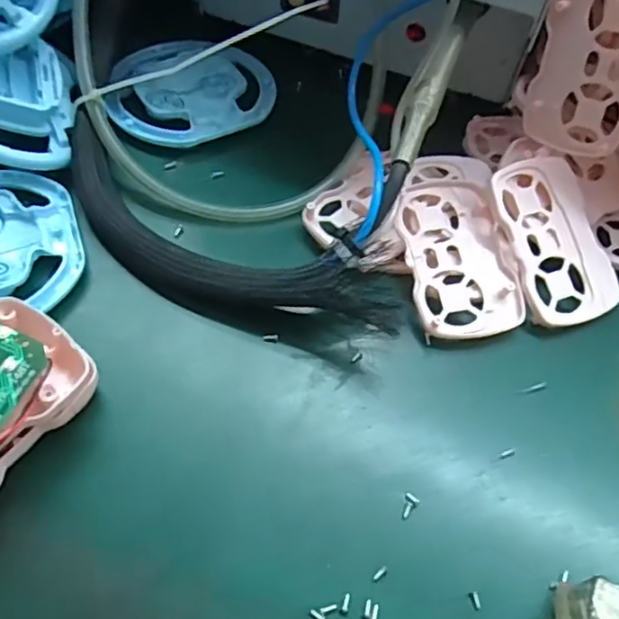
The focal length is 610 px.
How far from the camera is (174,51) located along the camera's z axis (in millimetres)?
407

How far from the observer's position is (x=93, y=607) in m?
0.236

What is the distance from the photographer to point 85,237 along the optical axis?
1.067 feet

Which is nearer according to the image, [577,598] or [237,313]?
[577,598]

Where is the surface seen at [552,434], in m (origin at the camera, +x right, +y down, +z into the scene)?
(0.112, 0.057, 0.282)

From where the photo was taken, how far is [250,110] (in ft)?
1.246

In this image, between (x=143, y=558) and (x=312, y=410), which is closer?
(x=143, y=558)

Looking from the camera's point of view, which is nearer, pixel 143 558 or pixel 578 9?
pixel 143 558

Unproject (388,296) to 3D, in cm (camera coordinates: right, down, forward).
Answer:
(4.1, -0.7, 32.0)

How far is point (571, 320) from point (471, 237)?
0.216 feet

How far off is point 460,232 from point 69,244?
20.3 cm

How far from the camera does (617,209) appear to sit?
0.354m

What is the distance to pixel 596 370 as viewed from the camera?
301 mm

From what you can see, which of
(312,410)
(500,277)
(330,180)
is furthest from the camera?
(330,180)

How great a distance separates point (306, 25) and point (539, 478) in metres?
0.306

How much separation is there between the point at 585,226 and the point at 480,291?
0.227ft

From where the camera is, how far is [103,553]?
24.8 cm

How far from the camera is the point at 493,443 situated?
27.7cm

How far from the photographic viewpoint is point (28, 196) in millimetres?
329

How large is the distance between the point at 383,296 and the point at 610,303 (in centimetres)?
11.7

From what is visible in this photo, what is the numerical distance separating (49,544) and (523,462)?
0.203m

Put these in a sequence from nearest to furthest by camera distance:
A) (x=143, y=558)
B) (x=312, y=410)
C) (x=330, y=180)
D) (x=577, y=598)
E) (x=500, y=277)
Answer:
(x=577, y=598), (x=143, y=558), (x=312, y=410), (x=500, y=277), (x=330, y=180)

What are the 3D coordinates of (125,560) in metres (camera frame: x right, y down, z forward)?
(-0.074, 0.101, 0.248)
